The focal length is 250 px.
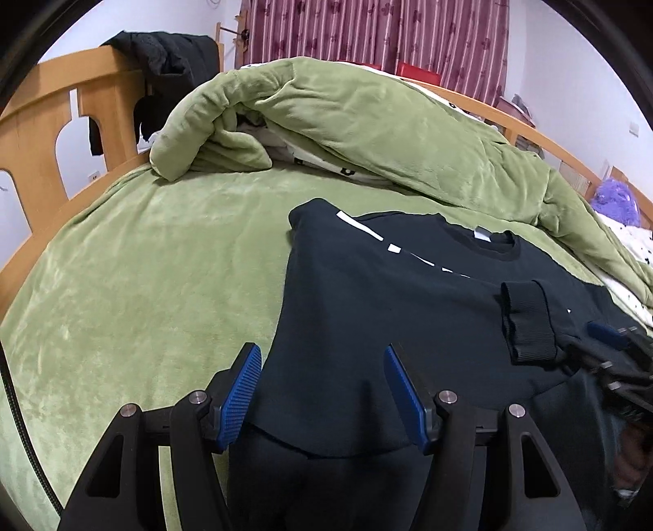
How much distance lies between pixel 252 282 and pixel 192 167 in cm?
40.9

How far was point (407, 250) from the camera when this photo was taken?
271mm

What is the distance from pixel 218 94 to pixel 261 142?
15.4 centimetres

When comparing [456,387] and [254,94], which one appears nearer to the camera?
[456,387]

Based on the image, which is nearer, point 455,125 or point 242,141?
point 242,141

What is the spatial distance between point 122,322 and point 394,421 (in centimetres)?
26.3

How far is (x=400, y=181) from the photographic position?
0.43 metres

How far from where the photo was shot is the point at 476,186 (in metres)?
0.43

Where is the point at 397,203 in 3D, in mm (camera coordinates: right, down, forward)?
(130, -140, 404)

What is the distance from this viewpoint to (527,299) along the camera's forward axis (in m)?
0.20

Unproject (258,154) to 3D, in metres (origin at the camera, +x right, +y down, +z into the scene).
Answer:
(-0.129, -0.262, 0.447)

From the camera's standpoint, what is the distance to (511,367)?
180 millimetres

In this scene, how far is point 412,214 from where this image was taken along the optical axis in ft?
1.19

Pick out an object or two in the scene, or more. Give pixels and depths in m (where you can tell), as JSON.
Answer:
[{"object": "purple plush toy", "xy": [616, 204]}, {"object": "bunched green blanket", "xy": [367, 122], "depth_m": 0.403}, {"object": "dark sweatshirt", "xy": [388, 286], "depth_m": 0.226}, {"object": "black garment", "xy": [163, 53]}]

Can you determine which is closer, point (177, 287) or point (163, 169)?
point (177, 287)

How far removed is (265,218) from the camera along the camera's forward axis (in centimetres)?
33.2

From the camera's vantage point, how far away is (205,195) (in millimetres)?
388

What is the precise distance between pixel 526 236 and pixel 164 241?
25.34 inches
